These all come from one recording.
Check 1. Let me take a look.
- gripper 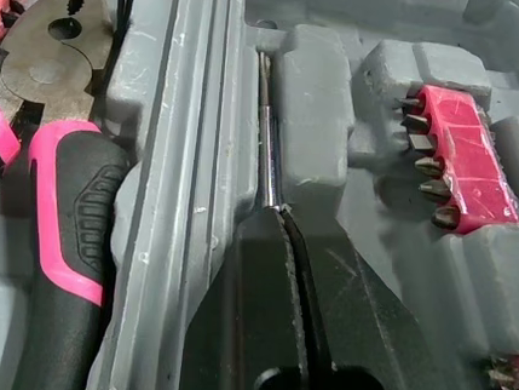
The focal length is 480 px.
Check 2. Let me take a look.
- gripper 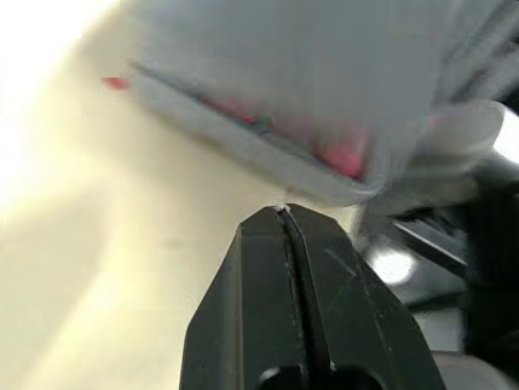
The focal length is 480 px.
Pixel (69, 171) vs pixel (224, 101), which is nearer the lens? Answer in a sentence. Looking at pixel (69, 171) and pixel (224, 101), what sits nearer the lens is pixel (69, 171).
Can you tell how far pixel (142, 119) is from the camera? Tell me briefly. The distance from the camera to pixel (142, 119) is 18.7 centimeters.
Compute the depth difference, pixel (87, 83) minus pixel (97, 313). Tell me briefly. Depth-wise, pixel (87, 83) exceeds pixel (97, 313) by 3.7 centimeters.
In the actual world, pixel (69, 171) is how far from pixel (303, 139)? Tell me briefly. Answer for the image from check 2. Straight-line distance, pixel (69, 171) to pixel (303, 139): 9.1 centimeters.
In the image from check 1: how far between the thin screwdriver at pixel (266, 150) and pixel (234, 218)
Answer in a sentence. The 3D distance between the thin screwdriver at pixel (266, 150) and pixel (234, 218) comes to 2.5 centimeters.
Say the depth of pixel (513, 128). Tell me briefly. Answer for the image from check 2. Looking through the camera, pixel (513, 128) is about 37.5 centimeters away.
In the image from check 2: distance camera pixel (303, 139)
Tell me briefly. Judging by eye, pixel (303, 139) is 19.4 centimeters from the camera.
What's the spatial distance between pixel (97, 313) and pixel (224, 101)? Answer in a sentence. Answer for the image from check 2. Measured in 3D, the distance from pixel (97, 313) to pixel (224, 101) is 9.4 centimeters.
